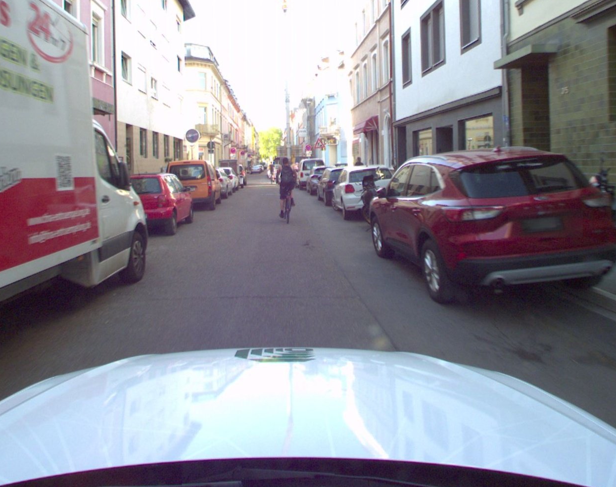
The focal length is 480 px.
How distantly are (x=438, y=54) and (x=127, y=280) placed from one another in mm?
13710

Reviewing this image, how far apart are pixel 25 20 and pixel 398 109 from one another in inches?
755

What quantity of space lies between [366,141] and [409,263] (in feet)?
72.9

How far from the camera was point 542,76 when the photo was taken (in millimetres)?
10808

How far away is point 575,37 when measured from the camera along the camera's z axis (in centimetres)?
881

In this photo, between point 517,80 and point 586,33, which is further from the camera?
point 517,80

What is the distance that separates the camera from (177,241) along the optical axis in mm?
10051

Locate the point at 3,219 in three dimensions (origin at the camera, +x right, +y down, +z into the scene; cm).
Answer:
(-212, -16, 318)

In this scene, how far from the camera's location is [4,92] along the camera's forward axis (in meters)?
3.22

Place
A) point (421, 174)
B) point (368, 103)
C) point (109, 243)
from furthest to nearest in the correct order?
point (368, 103)
point (421, 174)
point (109, 243)

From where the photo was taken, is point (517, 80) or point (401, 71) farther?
point (401, 71)

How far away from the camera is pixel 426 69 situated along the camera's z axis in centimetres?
1733

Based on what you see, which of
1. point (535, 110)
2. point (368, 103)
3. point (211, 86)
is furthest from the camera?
point (211, 86)

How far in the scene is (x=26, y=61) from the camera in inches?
138

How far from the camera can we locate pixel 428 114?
16.8 metres

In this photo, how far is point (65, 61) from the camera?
414 cm

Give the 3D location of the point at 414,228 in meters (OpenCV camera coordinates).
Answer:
(1.27, -0.21, 6.02)

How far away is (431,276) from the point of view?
225 inches

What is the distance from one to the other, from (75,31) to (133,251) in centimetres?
294

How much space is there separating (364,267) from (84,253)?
4098 millimetres

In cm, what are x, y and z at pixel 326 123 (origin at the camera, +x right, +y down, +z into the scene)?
(182, -1238, 4909)

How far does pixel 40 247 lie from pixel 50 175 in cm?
63

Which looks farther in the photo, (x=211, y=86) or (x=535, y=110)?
(x=211, y=86)
